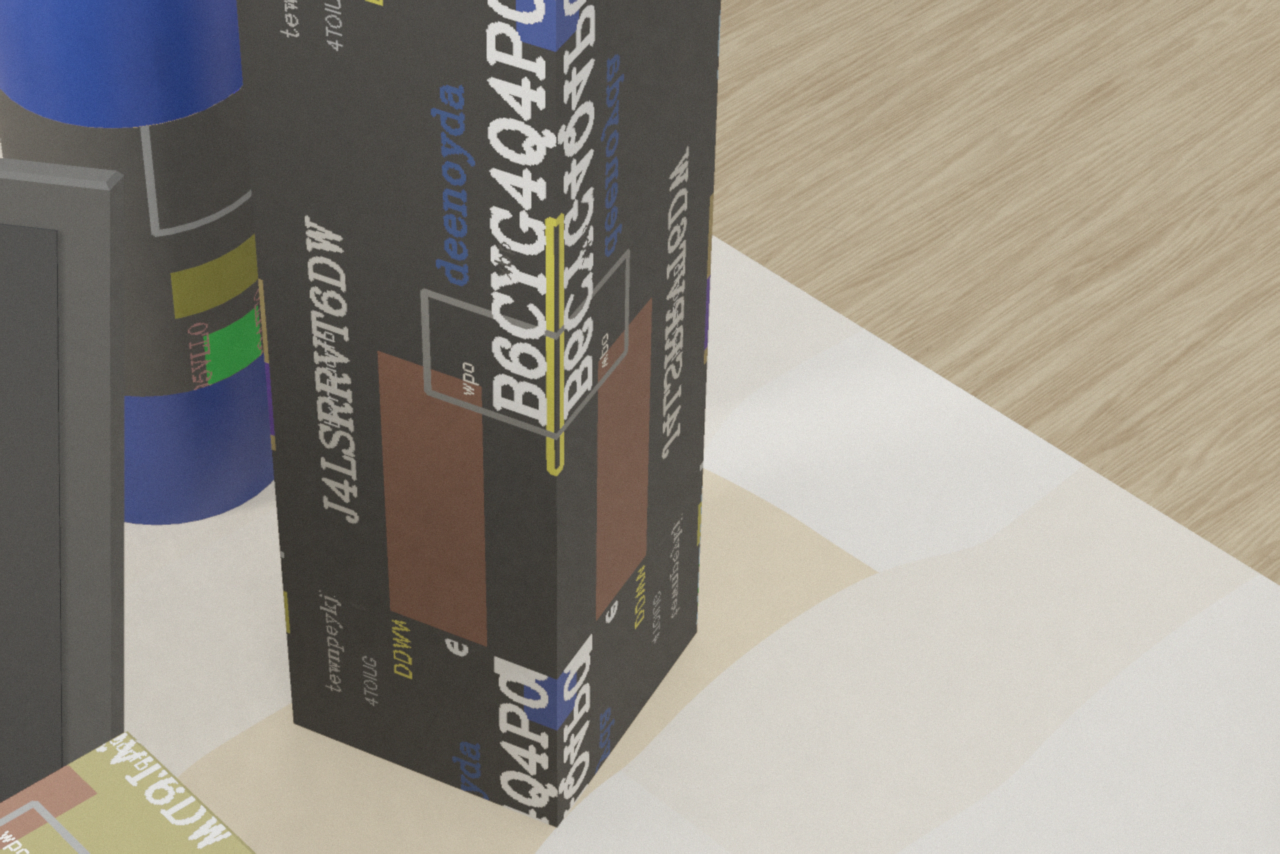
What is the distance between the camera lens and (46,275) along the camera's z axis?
1.747 feet

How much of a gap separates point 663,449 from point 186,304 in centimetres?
12.1

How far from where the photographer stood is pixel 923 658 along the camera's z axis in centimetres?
72.7

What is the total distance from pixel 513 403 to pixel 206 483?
0.16 meters

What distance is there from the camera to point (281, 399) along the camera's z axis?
644mm

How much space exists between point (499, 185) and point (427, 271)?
0.03 m

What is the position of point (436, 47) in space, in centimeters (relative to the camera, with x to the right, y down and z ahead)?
(-3.6, -6.8, 56.7)

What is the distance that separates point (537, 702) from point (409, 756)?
0.148 feet

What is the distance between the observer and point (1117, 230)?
222.5 cm

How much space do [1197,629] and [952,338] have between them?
4.600 feet

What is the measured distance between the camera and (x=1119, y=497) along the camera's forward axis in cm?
77.0

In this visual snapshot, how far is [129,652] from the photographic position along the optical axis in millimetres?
724

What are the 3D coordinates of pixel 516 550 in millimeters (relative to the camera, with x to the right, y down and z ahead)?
(-25, 25, 637)

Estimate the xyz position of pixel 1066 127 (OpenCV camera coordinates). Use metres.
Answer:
(0.310, -0.218, 2.319)

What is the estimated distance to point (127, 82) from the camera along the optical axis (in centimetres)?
67.5

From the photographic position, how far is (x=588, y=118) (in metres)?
0.58

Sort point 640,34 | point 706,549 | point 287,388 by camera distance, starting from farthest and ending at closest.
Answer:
point 706,549, point 287,388, point 640,34

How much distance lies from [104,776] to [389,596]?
0.27 m

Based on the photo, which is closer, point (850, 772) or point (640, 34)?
point (640, 34)

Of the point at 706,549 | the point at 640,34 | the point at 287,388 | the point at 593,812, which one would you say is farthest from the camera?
the point at 706,549

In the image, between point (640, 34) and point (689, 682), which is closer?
point (640, 34)

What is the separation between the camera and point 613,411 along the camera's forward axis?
0.64 m

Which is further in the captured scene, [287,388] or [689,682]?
[689,682]
